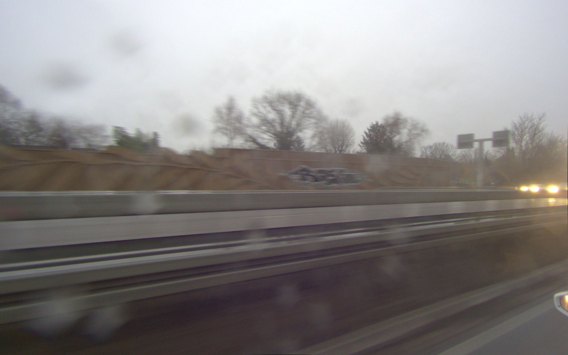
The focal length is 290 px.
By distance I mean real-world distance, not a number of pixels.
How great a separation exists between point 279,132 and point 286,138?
2.28m

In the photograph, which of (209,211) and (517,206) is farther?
(517,206)

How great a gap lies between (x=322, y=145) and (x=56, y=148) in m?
31.6

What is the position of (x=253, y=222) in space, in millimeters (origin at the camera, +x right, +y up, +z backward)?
(-346, -432, -3070)

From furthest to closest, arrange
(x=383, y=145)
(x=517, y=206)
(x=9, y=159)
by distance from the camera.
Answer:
(x=383, y=145) → (x=9, y=159) → (x=517, y=206)

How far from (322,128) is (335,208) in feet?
146

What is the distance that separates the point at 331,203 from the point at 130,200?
54.0 feet

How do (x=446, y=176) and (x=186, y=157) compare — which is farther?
(x=446, y=176)

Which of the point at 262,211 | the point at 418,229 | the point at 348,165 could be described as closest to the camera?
the point at 262,211

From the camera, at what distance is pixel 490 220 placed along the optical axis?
5.35 metres

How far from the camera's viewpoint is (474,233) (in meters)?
4.99

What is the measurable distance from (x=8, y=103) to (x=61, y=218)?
64972 millimetres

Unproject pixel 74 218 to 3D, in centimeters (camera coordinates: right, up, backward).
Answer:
(-165, -29, -227)

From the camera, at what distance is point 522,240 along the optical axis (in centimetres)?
698

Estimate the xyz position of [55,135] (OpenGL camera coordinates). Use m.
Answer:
(-31.69, 5.91, -40.07)

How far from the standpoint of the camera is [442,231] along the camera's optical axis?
181 inches

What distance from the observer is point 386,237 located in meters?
3.92

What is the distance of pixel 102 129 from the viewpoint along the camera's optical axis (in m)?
44.3

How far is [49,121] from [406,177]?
54266 millimetres

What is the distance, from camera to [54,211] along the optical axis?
2208 millimetres

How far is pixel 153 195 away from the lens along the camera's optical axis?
63.2 ft

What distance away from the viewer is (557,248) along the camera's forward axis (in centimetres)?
630

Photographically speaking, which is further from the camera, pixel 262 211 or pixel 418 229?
pixel 418 229
